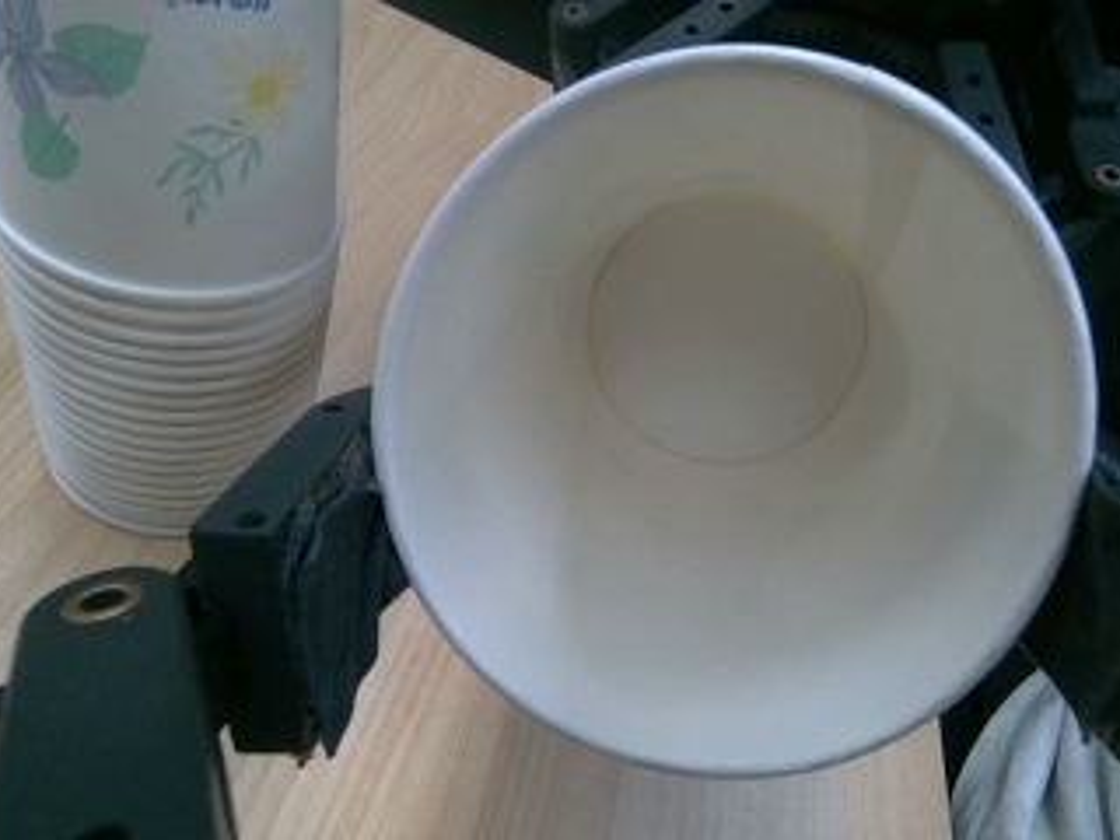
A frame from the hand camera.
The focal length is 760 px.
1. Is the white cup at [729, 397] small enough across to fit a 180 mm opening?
yep
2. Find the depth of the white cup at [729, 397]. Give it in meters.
about 0.140 m
